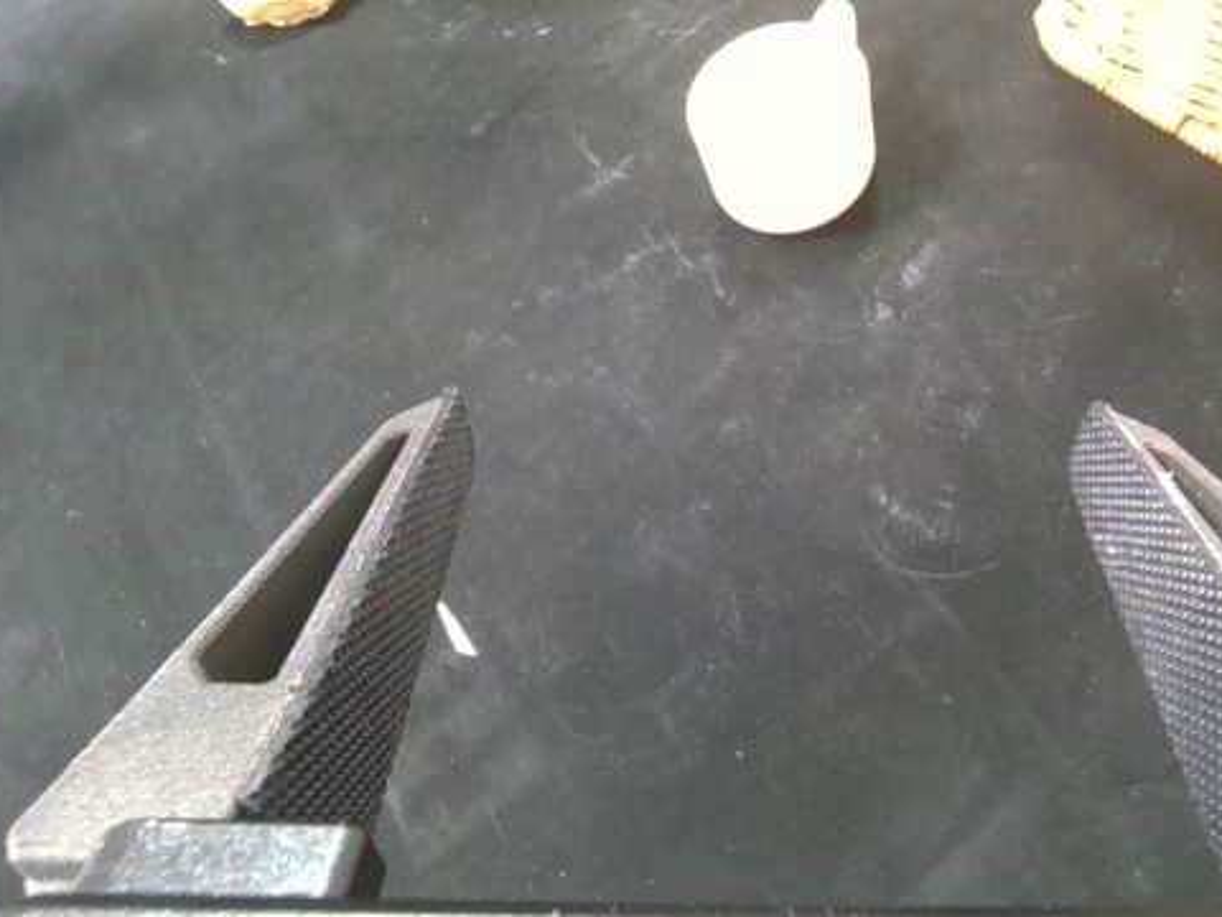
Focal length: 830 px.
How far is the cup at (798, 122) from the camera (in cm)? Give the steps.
Real span ≈ 5.4 cm
Opposite edges: (701, 160), (870, 96)
Span in the image = √((870 − 701)² + (160 − 96)²) = 181 px
Distance = focal length × real span / span in the image = 830 × 5.4 / 181 = 24.8 cm
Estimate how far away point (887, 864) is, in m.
0.203
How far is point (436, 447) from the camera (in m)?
0.114
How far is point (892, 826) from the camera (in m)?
0.206
